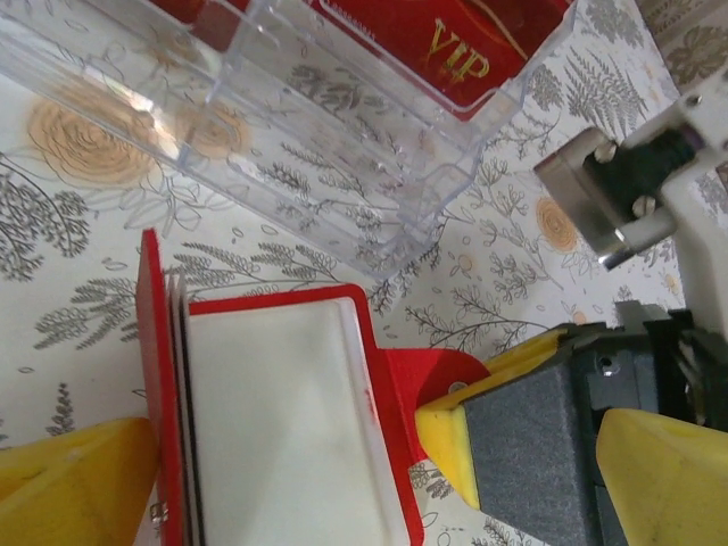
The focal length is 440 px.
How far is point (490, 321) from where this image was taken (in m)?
0.232

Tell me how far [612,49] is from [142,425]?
53.5 cm

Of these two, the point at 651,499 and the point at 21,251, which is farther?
the point at 21,251

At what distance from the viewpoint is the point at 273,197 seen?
0.611 ft

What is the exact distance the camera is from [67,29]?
0.164 metres

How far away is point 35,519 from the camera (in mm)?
63

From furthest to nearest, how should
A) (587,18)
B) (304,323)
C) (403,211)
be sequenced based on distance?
1. (587,18)
2. (403,211)
3. (304,323)

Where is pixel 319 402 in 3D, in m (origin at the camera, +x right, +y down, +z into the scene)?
(-0.018, 0.047, 0.162)

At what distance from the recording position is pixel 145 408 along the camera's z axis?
0.139 metres

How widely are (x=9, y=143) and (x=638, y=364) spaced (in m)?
0.204

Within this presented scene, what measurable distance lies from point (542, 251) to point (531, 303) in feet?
0.130

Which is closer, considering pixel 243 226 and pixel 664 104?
pixel 243 226

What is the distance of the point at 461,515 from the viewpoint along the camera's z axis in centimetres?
18.6

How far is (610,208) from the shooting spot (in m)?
0.127

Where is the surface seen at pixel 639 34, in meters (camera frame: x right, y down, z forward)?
(0.317, -0.279, 0.511)

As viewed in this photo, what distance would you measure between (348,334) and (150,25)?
15.2 centimetres

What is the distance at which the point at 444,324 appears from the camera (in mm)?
214

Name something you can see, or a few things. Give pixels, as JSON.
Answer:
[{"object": "clear plastic tray", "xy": [341, 147]}]
